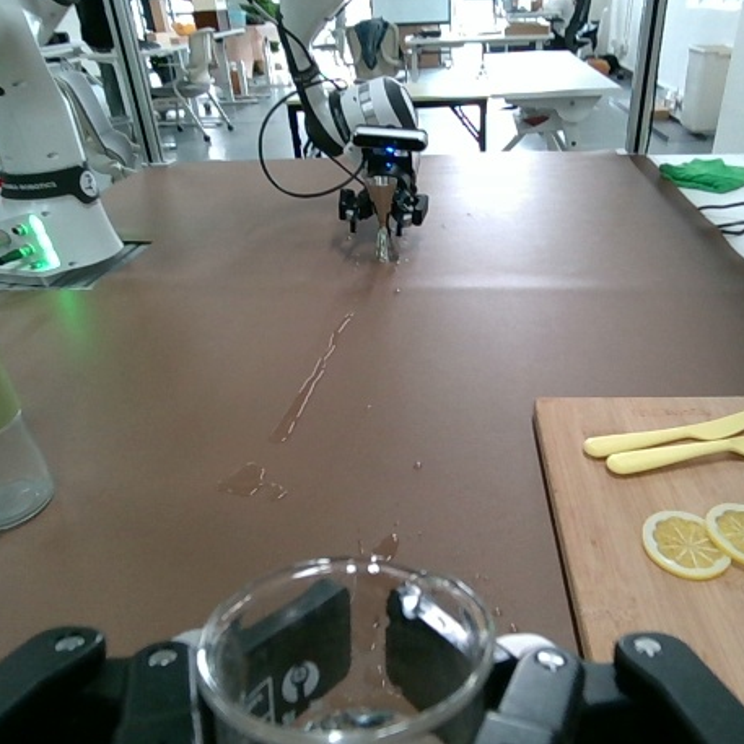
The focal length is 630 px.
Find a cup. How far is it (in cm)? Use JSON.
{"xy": [344, 655], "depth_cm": 13.1}
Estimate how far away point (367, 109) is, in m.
0.979
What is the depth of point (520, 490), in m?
0.507
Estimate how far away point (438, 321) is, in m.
0.764
